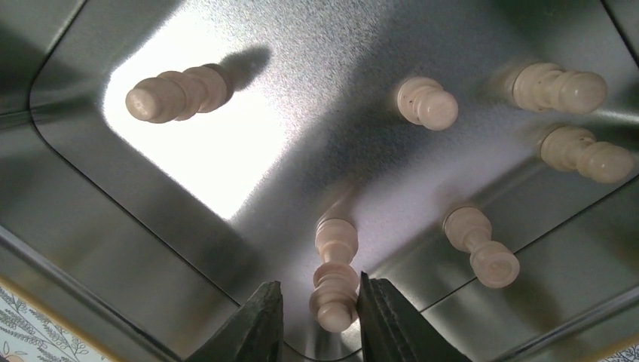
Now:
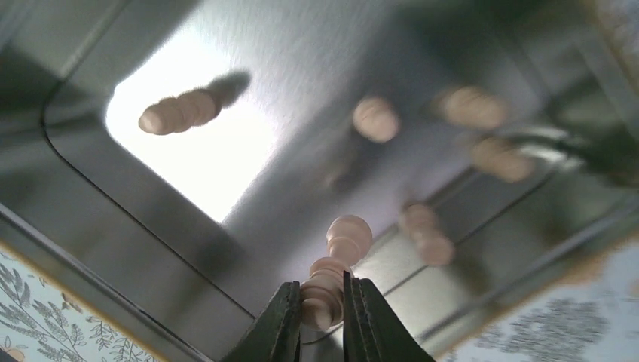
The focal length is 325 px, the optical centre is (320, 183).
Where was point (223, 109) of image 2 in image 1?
[236, 92]
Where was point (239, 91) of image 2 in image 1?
[255, 70]
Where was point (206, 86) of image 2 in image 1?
[217, 62]
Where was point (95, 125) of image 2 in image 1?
[88, 111]
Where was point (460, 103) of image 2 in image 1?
[533, 82]
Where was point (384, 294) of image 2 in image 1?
[421, 309]
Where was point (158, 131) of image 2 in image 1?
[152, 117]
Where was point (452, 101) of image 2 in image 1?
[522, 79]
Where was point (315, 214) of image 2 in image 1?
[343, 216]
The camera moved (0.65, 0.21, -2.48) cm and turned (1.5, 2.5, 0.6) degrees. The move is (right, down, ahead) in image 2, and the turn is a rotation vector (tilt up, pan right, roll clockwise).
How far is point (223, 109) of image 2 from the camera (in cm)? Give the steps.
Match in image 1: (236, 92)
Lens distortion: small
Without the rotation = (236, 92) rotated by (-1.5, -2.5, -0.6) degrees = (220, 101)
Shift in y = 101 - 109 = -8 px, too small to triangulate
Depth ≈ 14.4 cm
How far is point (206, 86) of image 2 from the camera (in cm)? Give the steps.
Match in image 1: (217, 62)
Lens distortion: small
Without the rotation = (217, 62) rotated by (-1.5, -2.5, -0.6) degrees = (201, 71)
Shift in y = 71 - 86 = -15 px
Pixels from centre = 71 - 183 = -112 px
Depth = (focal length · move down - pixels from centre · move ahead) / shift = (325 · 0.21 - (-112) · (-2.48)) / (-15) = (68.25 - 277.76) / (-15) = -209.51 / (-15) = 14.0 cm
